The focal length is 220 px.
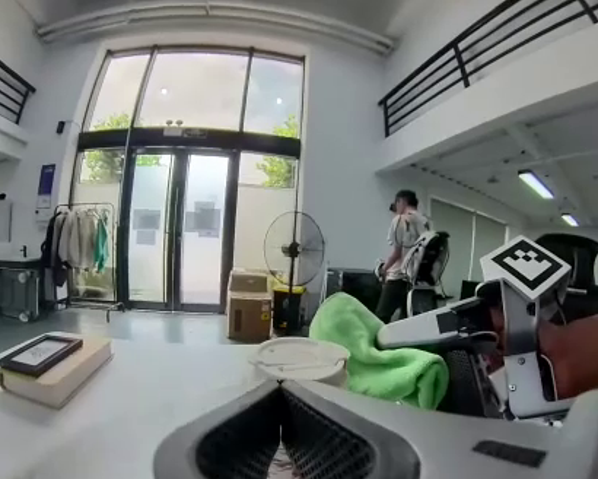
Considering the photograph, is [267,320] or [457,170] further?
[457,170]

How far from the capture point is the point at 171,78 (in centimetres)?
286.6

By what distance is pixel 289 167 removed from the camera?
335.3 cm

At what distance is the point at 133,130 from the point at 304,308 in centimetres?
362.2

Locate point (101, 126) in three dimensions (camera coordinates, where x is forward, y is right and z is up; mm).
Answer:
(2518, -2976, 1897)

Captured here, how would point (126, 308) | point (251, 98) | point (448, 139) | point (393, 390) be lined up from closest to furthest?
1. point (393, 390)
2. point (448, 139)
3. point (126, 308)
4. point (251, 98)

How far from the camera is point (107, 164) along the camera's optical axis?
254.7 centimetres

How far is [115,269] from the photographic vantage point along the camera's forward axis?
2496 mm

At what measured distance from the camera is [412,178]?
143.14 inches

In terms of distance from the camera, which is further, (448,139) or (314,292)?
(314,292)

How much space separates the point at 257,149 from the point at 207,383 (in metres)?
3.276

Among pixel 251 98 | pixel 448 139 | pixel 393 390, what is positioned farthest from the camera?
pixel 251 98

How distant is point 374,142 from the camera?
11.327ft

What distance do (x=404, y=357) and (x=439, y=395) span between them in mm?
45

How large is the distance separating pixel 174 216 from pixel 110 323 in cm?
166.6

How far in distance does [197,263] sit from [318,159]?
2299 millimetres

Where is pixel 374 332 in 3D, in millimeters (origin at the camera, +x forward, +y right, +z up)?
(211, 80, -94)

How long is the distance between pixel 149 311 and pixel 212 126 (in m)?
2.901

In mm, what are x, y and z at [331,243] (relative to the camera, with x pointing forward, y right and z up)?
(3155, 470, -48)

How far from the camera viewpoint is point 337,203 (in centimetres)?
322.2

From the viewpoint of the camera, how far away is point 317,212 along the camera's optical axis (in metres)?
3.127

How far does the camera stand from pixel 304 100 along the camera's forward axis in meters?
3.280

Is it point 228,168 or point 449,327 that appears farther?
point 228,168
